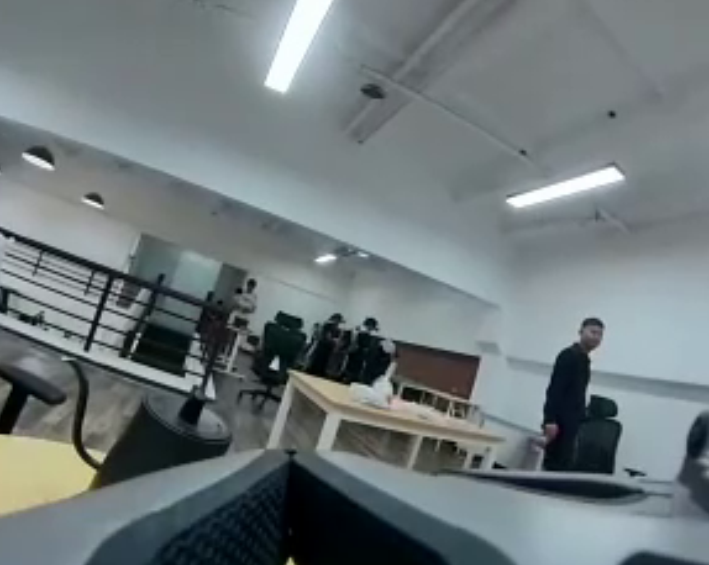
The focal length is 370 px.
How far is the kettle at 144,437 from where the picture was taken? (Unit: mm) around 332 mm
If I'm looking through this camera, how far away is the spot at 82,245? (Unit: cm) around 427.2 cm
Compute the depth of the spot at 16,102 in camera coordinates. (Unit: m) around 2.855 m
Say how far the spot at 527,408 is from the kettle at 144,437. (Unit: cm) around 492.9 cm
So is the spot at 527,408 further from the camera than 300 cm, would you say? yes
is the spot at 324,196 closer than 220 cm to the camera no
